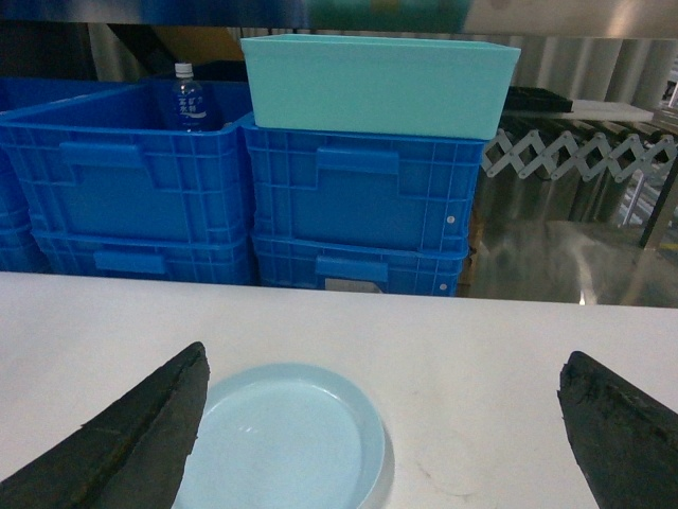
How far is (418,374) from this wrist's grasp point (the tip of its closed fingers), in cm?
37.7

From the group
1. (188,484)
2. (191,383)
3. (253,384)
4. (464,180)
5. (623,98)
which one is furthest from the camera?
(623,98)

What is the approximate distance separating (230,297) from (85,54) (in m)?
1.045

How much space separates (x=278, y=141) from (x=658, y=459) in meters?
0.529

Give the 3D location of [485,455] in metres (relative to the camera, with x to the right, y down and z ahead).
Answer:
(0.123, 0.169, 0.372)

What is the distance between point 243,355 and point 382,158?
0.949 ft

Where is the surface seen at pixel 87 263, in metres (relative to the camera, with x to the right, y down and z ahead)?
(-0.382, 0.000, 0.627)

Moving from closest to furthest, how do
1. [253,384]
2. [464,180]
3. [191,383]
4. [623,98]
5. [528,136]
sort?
[191,383] < [253,384] < [464,180] < [528,136] < [623,98]

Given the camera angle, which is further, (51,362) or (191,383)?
(51,362)

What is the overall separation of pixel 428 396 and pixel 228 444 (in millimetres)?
198

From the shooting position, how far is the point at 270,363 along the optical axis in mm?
466

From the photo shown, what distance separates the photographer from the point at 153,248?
0.602m

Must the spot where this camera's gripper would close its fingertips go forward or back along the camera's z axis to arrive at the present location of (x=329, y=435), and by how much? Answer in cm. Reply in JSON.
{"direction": "forward", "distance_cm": 28.1}

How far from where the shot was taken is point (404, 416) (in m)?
0.406

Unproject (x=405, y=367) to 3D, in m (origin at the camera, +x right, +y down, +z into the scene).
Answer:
(0.066, 0.114, 0.468)

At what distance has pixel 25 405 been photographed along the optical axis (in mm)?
411

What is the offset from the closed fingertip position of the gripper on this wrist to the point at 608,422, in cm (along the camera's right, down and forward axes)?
(4.3, 0.9, -1.8)

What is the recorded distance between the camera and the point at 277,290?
592mm

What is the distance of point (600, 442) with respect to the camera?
0.086 m

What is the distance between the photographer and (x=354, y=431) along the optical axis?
38.7 centimetres

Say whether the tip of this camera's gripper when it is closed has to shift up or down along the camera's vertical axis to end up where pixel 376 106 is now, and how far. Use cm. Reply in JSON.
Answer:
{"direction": "up", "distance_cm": 21.1}

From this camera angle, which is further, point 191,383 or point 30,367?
point 30,367

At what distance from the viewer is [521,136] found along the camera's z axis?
1189mm

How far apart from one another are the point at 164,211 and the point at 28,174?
0.612 ft

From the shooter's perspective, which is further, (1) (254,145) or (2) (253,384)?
(1) (254,145)

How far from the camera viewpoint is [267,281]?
65.8 cm

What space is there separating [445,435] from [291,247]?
13.35 inches
